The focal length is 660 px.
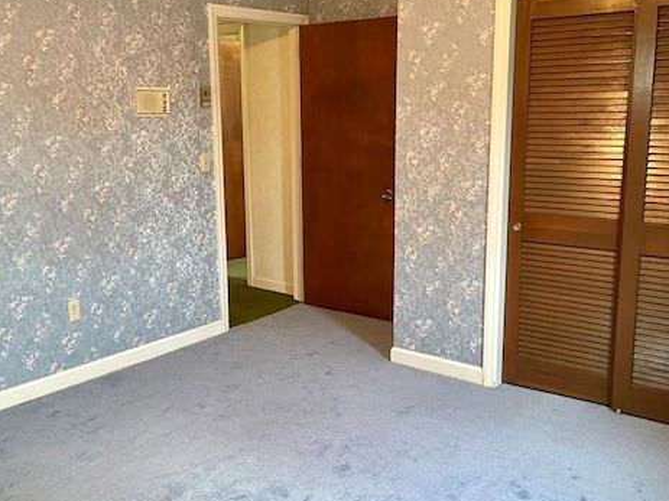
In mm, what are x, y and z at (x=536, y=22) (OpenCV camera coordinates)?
(951, -1078, 3163)

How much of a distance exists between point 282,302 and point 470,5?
105 inches

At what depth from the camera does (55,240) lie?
3.36 metres

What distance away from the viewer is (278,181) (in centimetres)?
519

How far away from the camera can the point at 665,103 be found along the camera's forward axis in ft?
9.55

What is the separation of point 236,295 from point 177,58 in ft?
6.84

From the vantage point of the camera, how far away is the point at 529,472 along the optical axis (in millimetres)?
2724

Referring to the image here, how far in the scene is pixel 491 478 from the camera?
8.79 ft

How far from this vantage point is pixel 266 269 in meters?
5.45

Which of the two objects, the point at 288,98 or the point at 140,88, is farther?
the point at 288,98

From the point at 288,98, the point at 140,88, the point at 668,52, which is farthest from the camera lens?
the point at 288,98

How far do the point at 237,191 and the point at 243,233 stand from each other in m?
0.42

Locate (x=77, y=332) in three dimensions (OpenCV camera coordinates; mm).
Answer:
(-1390, 445, 3535)

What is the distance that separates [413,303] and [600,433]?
113 centimetres

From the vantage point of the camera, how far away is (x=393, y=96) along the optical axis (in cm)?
426

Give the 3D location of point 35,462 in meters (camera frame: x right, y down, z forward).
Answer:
(-1.25, 0.89, 2.74)

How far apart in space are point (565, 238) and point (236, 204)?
3828 mm

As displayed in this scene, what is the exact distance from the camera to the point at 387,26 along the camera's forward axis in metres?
4.20

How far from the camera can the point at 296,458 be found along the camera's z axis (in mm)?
2797

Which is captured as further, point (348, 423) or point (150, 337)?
point (150, 337)

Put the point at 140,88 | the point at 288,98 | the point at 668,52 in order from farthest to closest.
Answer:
the point at 288,98 > the point at 140,88 > the point at 668,52

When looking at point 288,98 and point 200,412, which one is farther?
point 288,98

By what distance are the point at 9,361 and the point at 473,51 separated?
2.76 m
